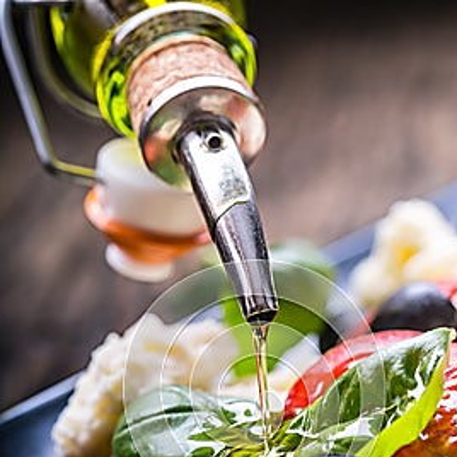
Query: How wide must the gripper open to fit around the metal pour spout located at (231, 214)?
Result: 1.1 centimeters
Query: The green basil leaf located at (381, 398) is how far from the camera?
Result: 45.5 centimeters
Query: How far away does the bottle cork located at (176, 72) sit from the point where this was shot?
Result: 50.5 centimeters
